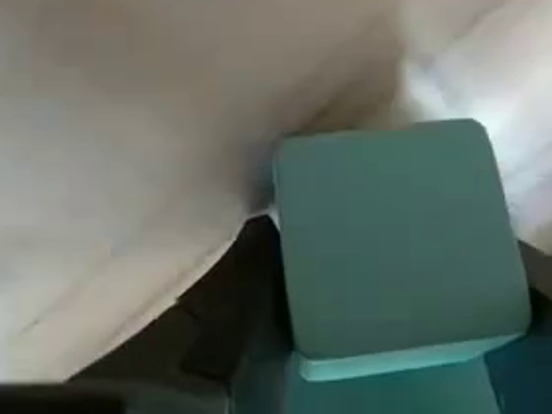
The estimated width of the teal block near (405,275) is 30 mm.
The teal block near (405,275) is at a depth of 83 mm.
